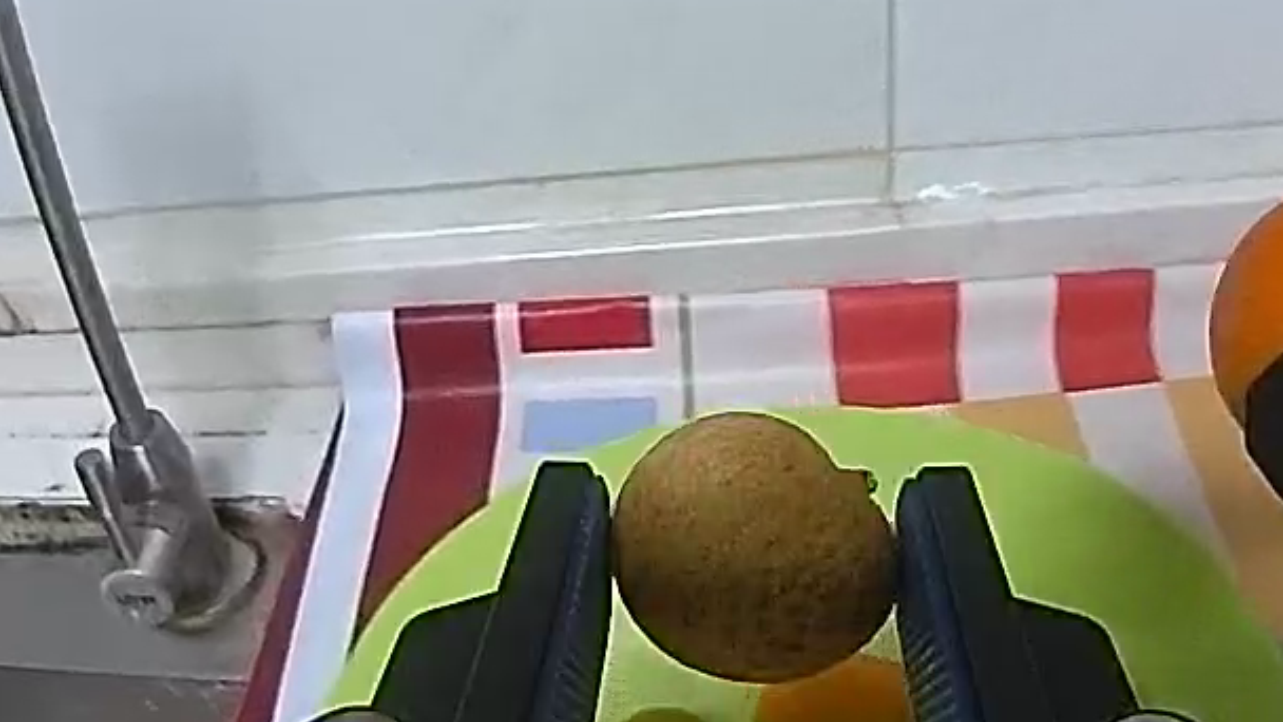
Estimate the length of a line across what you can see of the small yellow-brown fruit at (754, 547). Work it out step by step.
Actual span ≈ 2.5 cm
Opposite edges: (754, 414), (754, 682)
Apparent span = 682 − 414 = 268 px
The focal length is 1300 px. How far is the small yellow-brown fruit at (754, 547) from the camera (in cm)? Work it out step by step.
Distance = focal length × actual span / apparent span = 1300 × 2.5 / 268 = 12.1 cm
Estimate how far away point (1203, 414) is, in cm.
37.5
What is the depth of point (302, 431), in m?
0.388
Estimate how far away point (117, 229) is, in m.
0.394
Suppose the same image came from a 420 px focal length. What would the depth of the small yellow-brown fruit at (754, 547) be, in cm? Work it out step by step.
Distance = focal length × actual span / apparent span = 420 × 2.5 / 268 = 3.9 cm
